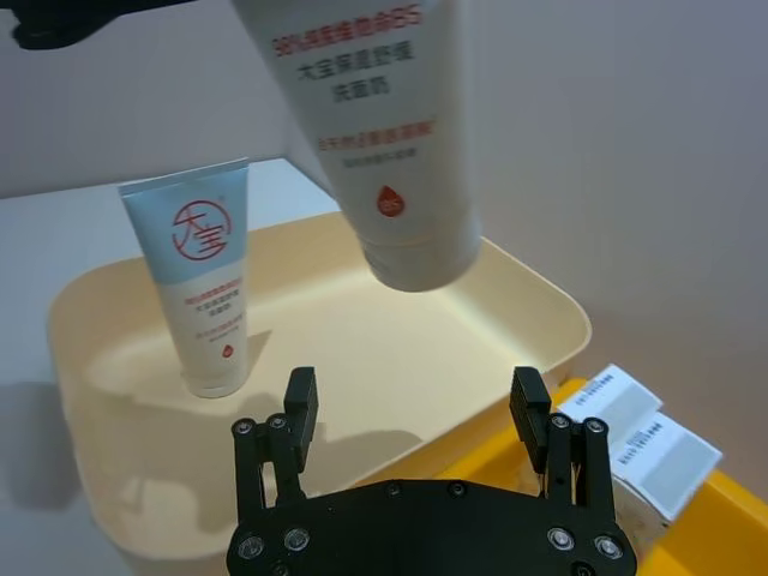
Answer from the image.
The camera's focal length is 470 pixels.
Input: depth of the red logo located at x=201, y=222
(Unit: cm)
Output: 28.7 centimetres
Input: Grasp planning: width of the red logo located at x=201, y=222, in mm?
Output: 33 millimetres
